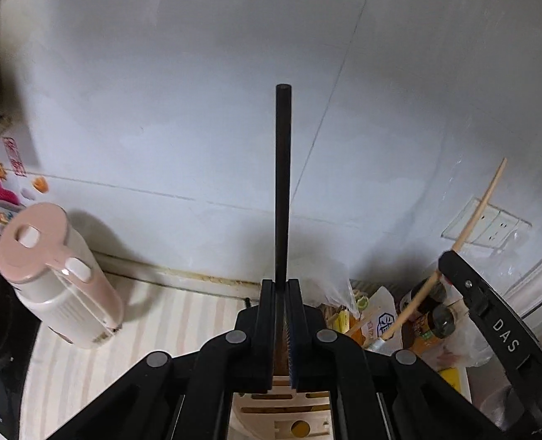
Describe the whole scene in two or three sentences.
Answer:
A black gripper is in front of a pale wall, above a light striped surface. A pink and white kettle-like jug stands on the left, and a pale slotted basket sits at the bottom centre. Jars, plastic bags and packets are crowded together on the right, below some white wall sockets or switches.
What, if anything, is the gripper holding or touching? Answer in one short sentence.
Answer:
The gripper appears to be holding a thin, dark stick upright between its black jaws.
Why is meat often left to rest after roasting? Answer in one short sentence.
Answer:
Resting helps the meat keep its juices when it is carved.
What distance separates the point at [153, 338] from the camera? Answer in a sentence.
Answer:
It's 14.4 inches away.
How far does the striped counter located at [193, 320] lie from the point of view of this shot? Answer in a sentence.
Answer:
I'd estimate 16.1 inches.
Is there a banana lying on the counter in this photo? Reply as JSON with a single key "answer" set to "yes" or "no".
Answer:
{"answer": "no"}
